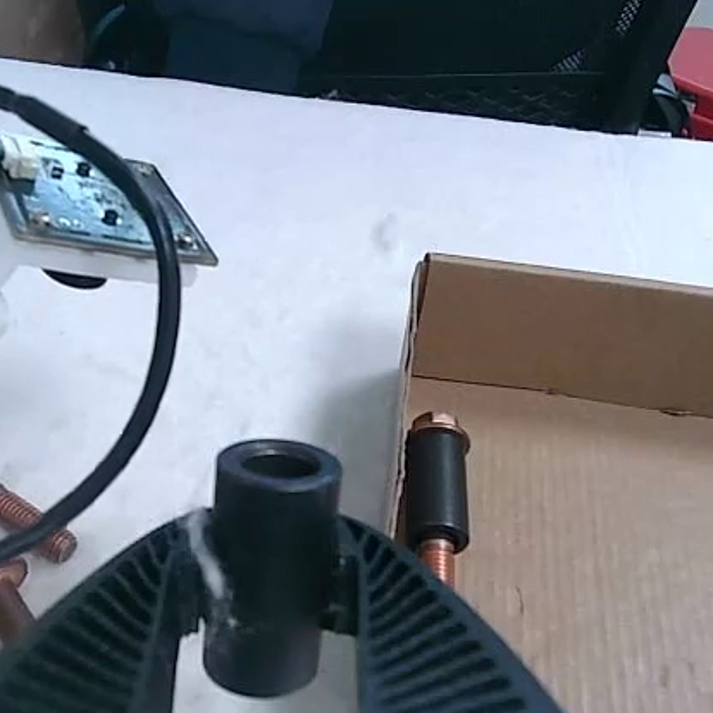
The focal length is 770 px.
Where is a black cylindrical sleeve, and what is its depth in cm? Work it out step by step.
Position in the image: (272, 484)
Edges: (262, 696), (279, 442)
Apparent span = sqrt((279 - 262)^2 + (696 - 442)^2) = 255 px
True span ≈ 4.1 cm
Depth = focal length * true span / apparent span = 770 * 4.1 / 255 = 12.4 cm
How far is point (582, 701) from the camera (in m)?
0.236
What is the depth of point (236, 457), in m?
0.124
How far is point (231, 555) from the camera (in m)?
0.120
